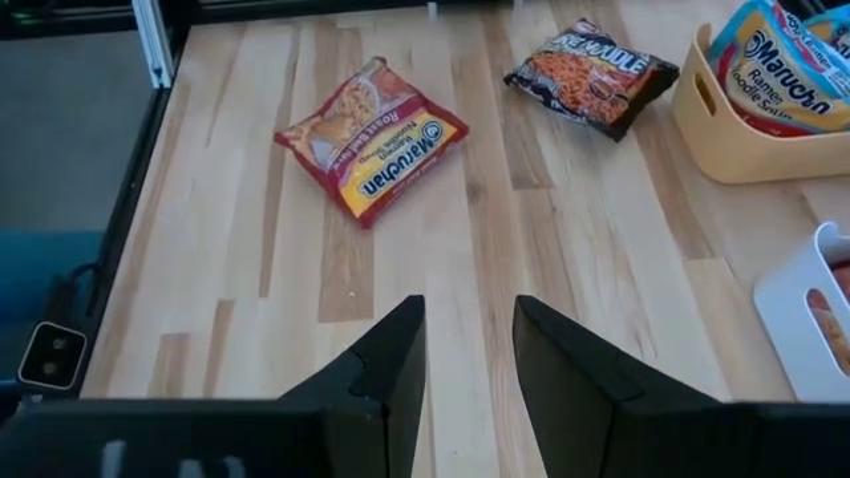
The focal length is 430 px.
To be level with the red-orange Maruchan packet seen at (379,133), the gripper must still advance 31.5 cm.
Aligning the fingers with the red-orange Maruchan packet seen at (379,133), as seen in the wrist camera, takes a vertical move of 0.9 cm up.
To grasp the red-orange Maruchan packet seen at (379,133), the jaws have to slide left.
